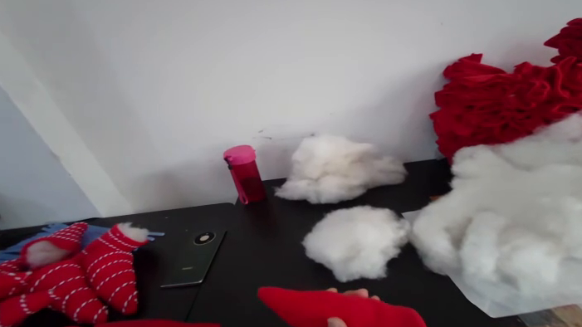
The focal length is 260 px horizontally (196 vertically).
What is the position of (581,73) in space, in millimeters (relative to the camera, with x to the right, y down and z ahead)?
(493, -203, 389)

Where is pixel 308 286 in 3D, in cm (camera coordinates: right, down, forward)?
(3.0, 26.2, 43.7)

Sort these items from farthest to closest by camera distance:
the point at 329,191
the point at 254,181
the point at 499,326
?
the point at 254,181 > the point at 329,191 > the point at 499,326

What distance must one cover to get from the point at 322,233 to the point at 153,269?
0.33m

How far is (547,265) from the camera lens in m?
0.34

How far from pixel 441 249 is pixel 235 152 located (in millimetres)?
488

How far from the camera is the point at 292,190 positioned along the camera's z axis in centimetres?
63.8

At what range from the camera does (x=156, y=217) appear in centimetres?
77.0

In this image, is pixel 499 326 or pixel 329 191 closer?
pixel 499 326

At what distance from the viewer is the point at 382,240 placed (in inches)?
16.42

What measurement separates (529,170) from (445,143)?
0.27m

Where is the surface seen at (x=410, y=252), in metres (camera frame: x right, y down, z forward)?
(0.197, 0.195, 0.426)

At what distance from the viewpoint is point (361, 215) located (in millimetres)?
484

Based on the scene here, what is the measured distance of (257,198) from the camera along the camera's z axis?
723 mm

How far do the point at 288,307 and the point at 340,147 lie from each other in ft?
1.39

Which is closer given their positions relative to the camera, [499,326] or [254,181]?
[499,326]

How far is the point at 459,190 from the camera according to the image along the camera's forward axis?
0.45 meters

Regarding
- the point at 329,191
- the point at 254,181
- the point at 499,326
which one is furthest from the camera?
the point at 254,181

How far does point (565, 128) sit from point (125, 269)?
2.537ft

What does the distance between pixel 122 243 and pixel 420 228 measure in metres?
0.55

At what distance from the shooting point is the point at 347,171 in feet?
2.00

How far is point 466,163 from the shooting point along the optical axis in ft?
1.55
